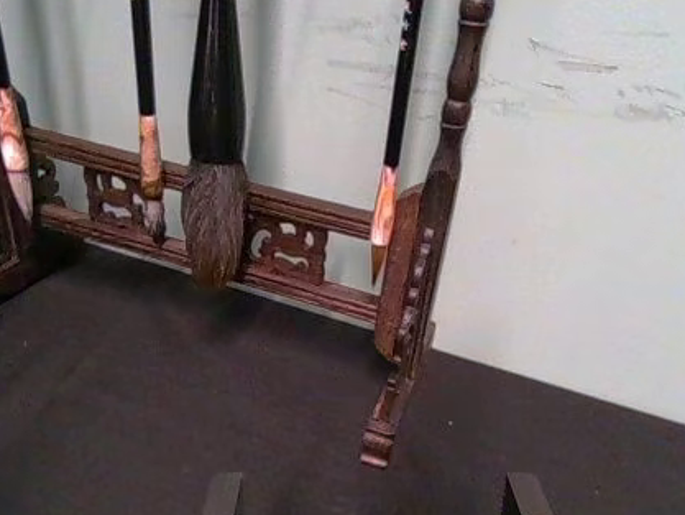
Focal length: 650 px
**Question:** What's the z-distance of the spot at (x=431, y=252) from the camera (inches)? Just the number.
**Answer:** 11

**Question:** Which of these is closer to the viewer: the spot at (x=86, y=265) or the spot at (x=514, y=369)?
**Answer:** spot at (x=514, y=369)

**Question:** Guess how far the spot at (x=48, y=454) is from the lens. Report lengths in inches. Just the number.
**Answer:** 12

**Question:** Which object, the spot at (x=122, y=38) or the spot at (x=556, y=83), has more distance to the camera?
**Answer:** spot at (x=122, y=38)

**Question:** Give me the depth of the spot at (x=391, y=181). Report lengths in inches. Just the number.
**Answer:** 11

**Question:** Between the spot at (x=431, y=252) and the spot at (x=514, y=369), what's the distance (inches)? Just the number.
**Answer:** 5

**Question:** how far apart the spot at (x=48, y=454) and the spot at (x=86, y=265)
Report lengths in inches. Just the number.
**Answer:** 6

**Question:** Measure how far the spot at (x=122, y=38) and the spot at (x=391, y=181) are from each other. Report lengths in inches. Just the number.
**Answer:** 8

